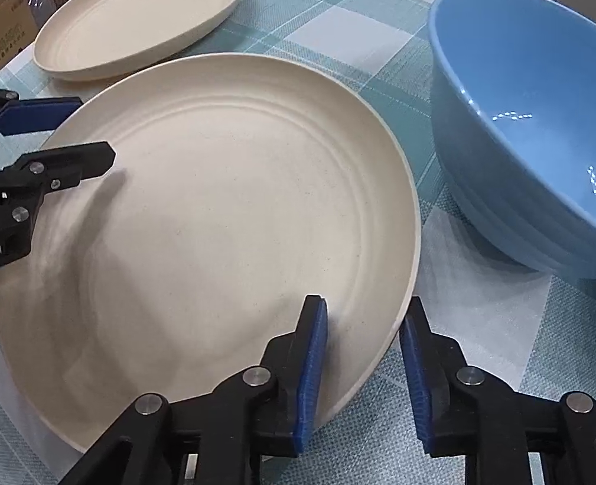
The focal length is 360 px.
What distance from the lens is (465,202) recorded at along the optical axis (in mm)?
136

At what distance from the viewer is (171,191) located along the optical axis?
0.175 m

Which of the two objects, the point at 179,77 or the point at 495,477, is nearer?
the point at 495,477

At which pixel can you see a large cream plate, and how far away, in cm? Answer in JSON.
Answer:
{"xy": [205, 224], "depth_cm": 16.8}

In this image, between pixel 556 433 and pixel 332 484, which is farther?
pixel 332 484

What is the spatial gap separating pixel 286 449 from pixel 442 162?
123 mm

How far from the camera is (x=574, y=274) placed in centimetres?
10.9

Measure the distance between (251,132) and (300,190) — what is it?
1.74 inches

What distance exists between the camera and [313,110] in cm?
17.5

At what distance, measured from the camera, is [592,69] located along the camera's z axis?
0.467 feet

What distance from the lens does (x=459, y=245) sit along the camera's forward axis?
0.166m

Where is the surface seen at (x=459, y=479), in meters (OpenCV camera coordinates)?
(0.062, 0.102, 0.117)

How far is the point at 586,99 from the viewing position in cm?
15.3

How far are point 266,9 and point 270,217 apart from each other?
20.6 centimetres

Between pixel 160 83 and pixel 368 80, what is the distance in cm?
13.2

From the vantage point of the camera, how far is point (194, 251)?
6.50 inches

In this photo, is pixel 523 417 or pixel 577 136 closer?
pixel 523 417

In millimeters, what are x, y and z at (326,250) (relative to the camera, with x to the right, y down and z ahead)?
(12, 3, 151)
